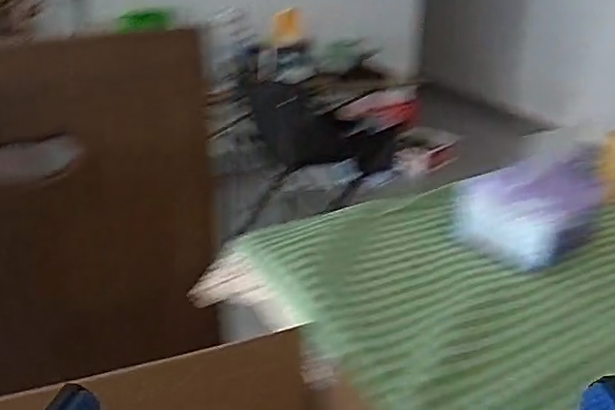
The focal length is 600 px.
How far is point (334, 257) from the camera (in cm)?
51.1
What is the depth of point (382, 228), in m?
0.567
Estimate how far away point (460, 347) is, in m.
0.411
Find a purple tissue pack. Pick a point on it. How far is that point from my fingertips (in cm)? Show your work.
Where the fingertips would meet: at (336, 376), depth ≈ 13.1 cm
Purple tissue pack: at (530, 213), depth ≈ 50.0 cm
Ahead = object depth - fingertip depth = 50.0 - 13.1 = 36.9 cm
Right of the fingertips ≈ 16.8 cm
Down from the fingertips ≈ -4.1 cm
Total distance = √(ahead² + right² + down²) = √(36.9² + 16.8² + (-4.1)²) = 40.8 cm
